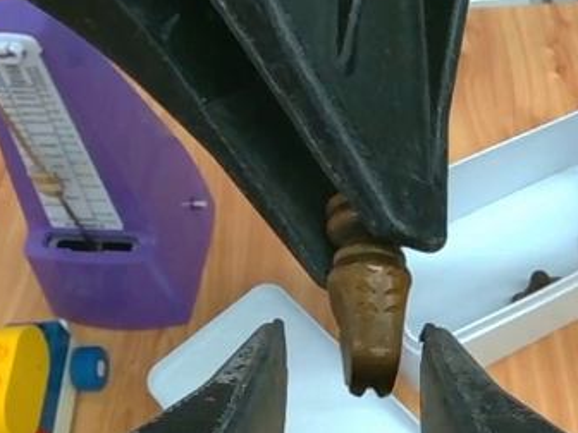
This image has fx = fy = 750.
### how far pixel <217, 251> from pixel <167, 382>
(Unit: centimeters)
9.8 centimeters

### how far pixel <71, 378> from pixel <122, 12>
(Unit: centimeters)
33.1 centimeters

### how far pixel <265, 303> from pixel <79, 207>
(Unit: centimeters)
12.6 centimeters

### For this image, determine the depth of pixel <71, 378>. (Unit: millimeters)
443 millimeters

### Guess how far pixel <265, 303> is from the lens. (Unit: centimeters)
47.1 centimeters

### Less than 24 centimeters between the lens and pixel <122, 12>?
Yes

